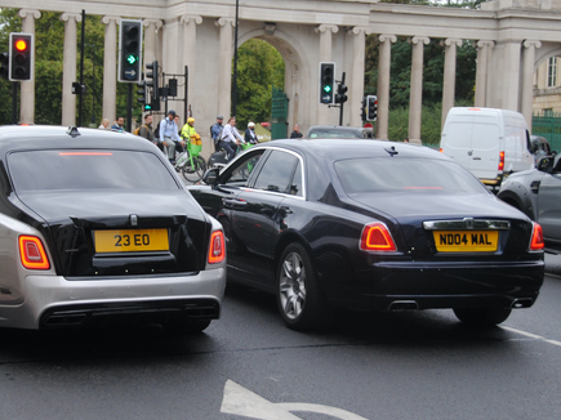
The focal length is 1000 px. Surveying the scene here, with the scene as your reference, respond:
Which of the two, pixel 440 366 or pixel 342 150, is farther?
pixel 342 150

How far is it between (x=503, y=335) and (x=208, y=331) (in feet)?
8.28

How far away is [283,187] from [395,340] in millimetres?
1841

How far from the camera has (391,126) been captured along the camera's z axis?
6910 cm

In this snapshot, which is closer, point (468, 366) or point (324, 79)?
point (468, 366)

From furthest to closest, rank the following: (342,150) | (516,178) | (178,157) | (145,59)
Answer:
1. (145,59)
2. (178,157)
3. (516,178)
4. (342,150)

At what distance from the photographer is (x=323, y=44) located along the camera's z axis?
53.5 metres

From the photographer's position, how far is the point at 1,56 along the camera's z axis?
71.8ft

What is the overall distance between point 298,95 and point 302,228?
47870 millimetres

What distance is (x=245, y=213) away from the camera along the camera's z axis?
30.5 ft

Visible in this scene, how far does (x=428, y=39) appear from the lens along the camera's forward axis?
58.6m

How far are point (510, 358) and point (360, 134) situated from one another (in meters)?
25.7

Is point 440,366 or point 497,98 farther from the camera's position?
point 497,98

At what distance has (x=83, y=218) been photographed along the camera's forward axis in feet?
21.7

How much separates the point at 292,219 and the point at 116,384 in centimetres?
269

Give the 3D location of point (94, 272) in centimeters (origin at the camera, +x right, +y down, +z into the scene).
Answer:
(-123, 41, 657)

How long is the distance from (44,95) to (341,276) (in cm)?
7473

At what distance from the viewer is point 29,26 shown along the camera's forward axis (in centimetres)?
4902

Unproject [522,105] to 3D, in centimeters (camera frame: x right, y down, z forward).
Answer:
(1428, -619, 5926)

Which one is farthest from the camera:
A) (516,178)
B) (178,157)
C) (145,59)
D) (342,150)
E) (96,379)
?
(145,59)

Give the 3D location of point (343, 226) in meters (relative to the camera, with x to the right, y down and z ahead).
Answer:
(0.50, 0.13, 7.89)

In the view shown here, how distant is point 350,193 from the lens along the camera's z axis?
8.34m

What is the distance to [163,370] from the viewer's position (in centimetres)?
672
